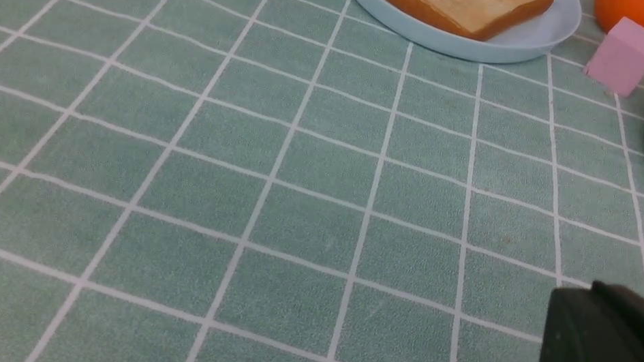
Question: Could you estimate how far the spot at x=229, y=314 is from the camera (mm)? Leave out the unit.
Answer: 227

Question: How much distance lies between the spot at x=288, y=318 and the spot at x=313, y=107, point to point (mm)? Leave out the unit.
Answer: 125

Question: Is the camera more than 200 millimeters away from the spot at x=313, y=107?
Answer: yes

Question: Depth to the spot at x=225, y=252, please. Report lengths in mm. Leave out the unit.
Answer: 245

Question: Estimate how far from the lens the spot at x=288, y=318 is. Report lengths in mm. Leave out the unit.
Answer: 231

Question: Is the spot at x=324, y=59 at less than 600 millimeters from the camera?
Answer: yes

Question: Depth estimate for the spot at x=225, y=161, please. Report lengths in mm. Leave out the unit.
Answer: 278

